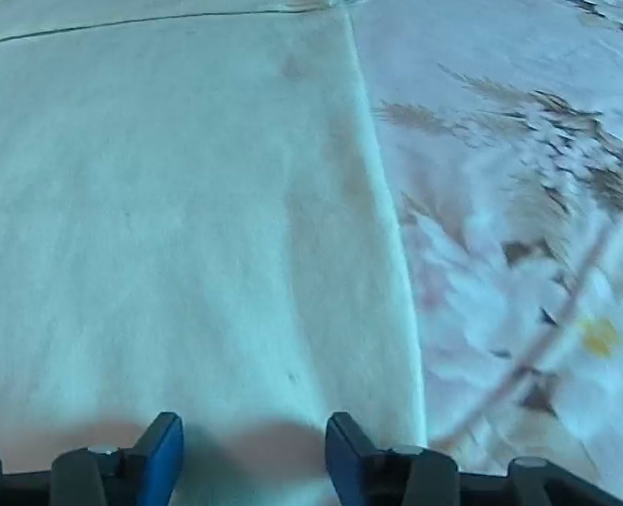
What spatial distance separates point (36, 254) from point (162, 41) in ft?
0.65

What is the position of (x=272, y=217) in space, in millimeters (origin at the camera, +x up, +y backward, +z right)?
(14, -227, -16)

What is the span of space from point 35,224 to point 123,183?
0.146 ft

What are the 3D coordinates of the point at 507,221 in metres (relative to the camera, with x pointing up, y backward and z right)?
(0.014, -0.227, 0.082)

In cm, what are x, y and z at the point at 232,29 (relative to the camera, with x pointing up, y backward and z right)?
(15.1, -35.6, -5.0)

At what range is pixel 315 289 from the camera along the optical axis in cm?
20.0

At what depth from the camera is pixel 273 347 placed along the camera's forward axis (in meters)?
0.18

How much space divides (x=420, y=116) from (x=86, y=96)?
0.624 ft

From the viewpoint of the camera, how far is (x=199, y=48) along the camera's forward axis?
1.113 feet

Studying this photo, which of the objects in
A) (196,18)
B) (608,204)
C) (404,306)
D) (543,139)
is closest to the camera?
(404,306)

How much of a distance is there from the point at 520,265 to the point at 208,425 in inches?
5.14

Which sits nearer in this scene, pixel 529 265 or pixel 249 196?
pixel 529 265

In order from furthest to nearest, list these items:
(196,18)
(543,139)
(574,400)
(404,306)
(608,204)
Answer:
(196,18)
(543,139)
(608,204)
(404,306)
(574,400)

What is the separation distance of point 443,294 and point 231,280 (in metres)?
0.08

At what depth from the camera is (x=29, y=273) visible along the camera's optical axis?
209mm

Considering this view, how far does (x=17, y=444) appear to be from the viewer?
0.514 feet

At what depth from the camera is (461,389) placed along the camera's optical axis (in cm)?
17.2

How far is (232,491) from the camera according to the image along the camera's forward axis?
14.8cm

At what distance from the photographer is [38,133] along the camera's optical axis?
283 millimetres

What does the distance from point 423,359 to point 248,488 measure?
0.230ft

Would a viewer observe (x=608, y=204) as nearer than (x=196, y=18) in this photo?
Yes

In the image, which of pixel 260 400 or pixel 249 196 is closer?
pixel 260 400

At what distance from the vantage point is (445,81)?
309 mm
